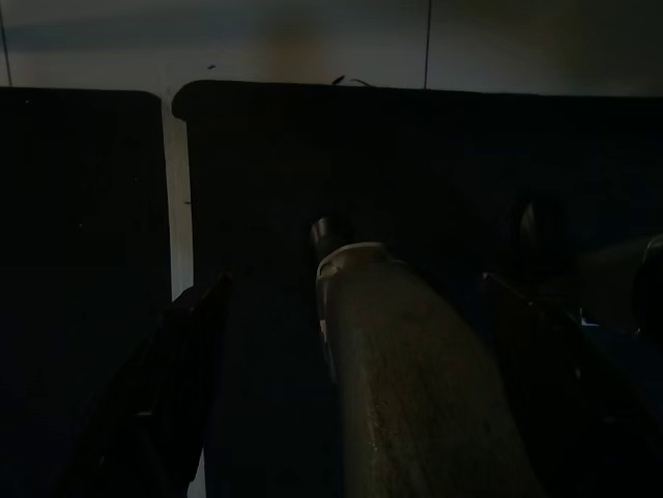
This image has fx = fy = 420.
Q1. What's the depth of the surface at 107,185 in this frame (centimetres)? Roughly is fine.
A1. 51cm

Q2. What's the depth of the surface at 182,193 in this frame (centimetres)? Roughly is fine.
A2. 52cm

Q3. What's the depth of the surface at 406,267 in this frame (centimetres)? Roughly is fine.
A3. 20cm

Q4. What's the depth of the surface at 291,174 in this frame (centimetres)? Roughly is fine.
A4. 52cm

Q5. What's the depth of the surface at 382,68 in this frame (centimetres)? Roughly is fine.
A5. 51cm

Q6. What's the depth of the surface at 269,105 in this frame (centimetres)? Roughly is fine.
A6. 51cm

